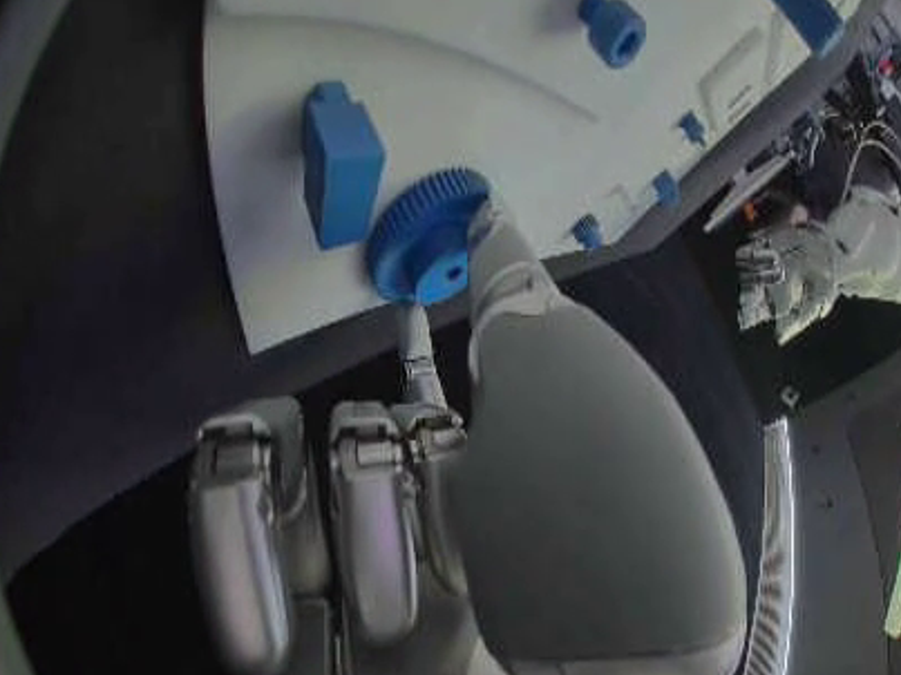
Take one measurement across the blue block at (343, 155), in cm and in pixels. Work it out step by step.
True size ≈ 3.0 cm
Endpoints: (343, 83), (343, 246)
Size in pixels = 246 - 83 = 163 px
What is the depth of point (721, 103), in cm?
13.8
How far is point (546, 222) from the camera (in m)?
0.190
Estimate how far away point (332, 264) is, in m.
0.103
